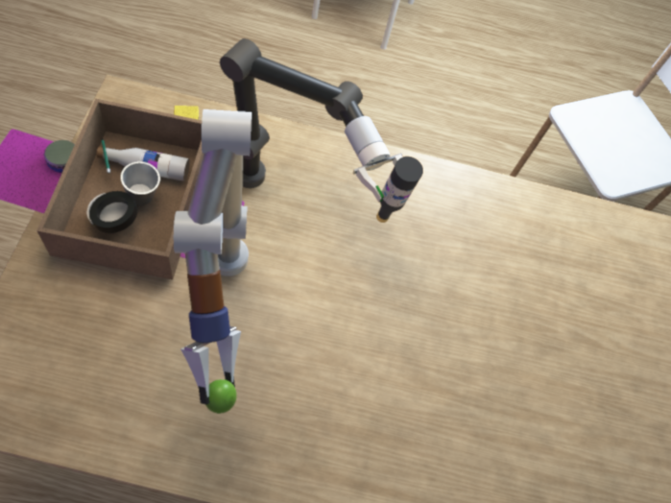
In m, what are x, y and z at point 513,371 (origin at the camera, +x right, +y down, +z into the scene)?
(0.429, 0.289, 1.548)

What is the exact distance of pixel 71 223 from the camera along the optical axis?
61.32 inches

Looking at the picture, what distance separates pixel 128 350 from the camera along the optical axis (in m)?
1.432

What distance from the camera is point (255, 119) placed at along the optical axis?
1487 mm

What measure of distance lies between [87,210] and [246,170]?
40.4 centimetres

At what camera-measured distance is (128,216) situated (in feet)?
4.949

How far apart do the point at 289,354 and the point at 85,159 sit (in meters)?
0.716

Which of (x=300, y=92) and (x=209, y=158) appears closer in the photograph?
(x=209, y=158)

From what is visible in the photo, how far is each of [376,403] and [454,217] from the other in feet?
1.869

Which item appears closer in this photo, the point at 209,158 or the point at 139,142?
the point at 209,158

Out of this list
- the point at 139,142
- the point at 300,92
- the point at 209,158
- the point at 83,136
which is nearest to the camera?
the point at 209,158

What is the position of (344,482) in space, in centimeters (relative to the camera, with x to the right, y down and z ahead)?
(1.8, 49.6, 136.7)

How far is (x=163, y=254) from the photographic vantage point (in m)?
1.425

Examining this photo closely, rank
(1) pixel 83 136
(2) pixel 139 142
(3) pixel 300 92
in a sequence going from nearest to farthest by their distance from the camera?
(3) pixel 300 92 → (1) pixel 83 136 → (2) pixel 139 142

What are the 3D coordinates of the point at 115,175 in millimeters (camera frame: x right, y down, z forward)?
(-573, -199, 1641)

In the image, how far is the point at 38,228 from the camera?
55.53 inches

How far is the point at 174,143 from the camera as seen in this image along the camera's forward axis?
170.4 centimetres

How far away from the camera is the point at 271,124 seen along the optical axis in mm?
1797

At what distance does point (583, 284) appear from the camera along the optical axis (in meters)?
1.694

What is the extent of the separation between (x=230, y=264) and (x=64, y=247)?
0.384m

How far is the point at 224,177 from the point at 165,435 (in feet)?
2.036

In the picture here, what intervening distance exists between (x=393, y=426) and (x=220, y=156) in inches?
29.43
